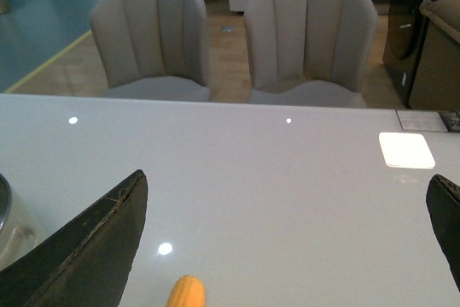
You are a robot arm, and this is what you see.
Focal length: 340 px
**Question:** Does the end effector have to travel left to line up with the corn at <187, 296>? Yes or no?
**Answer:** yes

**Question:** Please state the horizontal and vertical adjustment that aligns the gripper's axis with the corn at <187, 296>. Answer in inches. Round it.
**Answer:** 3 in to the left / 12 in down

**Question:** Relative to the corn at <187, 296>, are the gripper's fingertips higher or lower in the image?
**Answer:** higher

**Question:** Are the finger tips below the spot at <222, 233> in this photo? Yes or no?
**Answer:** no

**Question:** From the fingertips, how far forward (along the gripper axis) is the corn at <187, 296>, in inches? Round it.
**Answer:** 6 in

